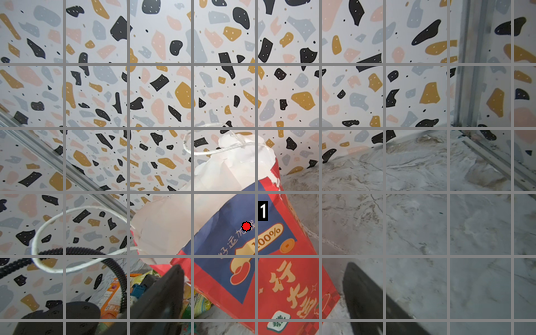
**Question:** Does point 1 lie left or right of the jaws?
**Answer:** left

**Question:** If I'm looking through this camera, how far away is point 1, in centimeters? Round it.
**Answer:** 19 cm

